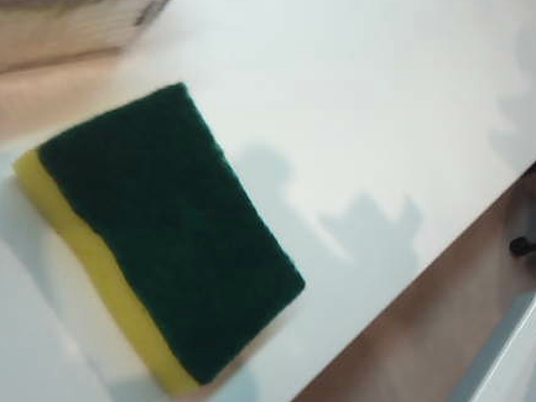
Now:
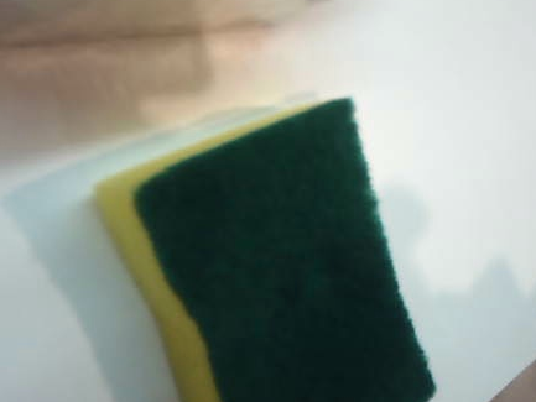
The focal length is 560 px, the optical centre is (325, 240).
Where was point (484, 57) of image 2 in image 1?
[302, 59]
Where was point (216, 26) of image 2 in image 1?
[76, 53]
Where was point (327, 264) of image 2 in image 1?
[193, 194]
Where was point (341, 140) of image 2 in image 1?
[183, 111]
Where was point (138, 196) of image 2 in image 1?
[39, 151]
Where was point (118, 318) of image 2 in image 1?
[48, 259]
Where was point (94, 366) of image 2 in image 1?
[37, 293]
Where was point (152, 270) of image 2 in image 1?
[62, 206]
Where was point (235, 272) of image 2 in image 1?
[122, 201]
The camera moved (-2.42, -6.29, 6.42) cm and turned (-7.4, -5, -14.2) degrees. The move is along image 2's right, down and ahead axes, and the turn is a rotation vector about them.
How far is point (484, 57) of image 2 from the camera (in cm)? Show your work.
In image 1: (302, 59)
Lens distortion: small
Without the rotation = (302, 59) rotated by (7.4, 5, 14.2) degrees = (408, -19)
Parallax in x = 408 - 484 = -76 px
Pixels from centre = 408 - 325 = 83 px
Depth = (focal length · move right - pixels from centre · move ahead) / parallax = (560 · (-2.42) - 83 · 6.42) / (-76) = (-1355.2 - 532.86) / (-76) = -1888.06 / (-76) = 24.8 cm
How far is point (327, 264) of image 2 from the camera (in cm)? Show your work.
In image 1: (193, 194)
Lens distortion: small
Without the rotation = (193, 194) rotated by (7.4, 5, 14.2) degrees = (265, 97)
Parallax in y = 97 - 264 = -167 px
Pixels from centre = 97 - 240 = -143 px
Depth = (focal length · move down - pixels from centre · move ahead) / parallax = (560 · (-6.29) - (-143) · 6.42) / (-167) = (-3522.4 - (-918.06)) / (-167) = -2604.34 / (-167) = 15.6 cm
